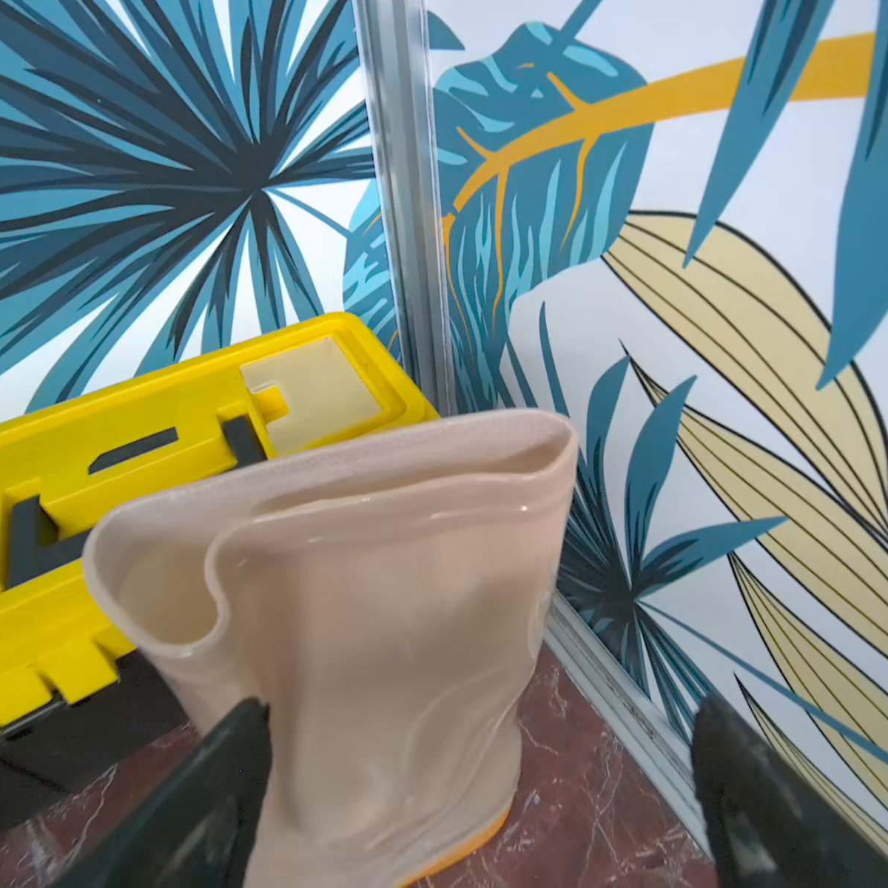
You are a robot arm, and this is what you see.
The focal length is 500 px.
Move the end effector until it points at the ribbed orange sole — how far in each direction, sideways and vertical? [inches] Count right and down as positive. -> [0.0, 9.9]
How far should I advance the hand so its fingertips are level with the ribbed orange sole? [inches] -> 4.2
